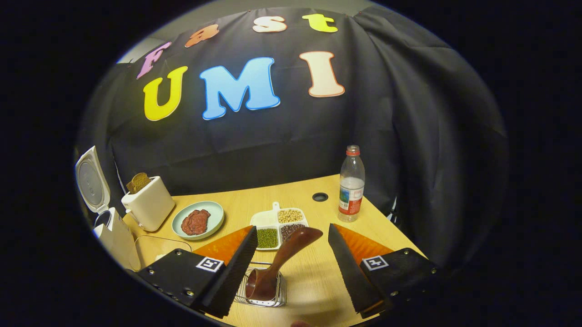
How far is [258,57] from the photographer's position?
486 mm

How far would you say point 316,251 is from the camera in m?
0.289

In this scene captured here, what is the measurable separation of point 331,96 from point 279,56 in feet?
1.098

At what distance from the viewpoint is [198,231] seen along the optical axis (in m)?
0.345

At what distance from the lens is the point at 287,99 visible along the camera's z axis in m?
0.579

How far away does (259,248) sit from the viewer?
0.997 ft

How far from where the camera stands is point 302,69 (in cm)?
53.3

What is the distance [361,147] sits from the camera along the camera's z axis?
0.660m

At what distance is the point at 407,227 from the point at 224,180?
96.3 centimetres

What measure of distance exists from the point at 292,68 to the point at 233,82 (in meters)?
0.275

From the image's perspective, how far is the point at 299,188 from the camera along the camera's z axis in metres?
0.597

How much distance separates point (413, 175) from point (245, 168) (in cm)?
77.2

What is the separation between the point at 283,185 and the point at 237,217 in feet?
0.882

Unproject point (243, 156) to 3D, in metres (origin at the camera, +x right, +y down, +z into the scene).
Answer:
(-0.216, -0.050, 0.639)

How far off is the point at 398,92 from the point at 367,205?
22.75 inches

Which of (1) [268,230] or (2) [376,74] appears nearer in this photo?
(1) [268,230]

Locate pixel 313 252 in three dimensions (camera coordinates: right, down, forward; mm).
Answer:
(50, 230, 288)

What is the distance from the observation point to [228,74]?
49.6cm

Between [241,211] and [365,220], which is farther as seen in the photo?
[241,211]

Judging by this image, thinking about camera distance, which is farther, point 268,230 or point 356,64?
point 356,64

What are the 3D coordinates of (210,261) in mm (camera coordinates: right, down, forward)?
(-52, 70, 64)
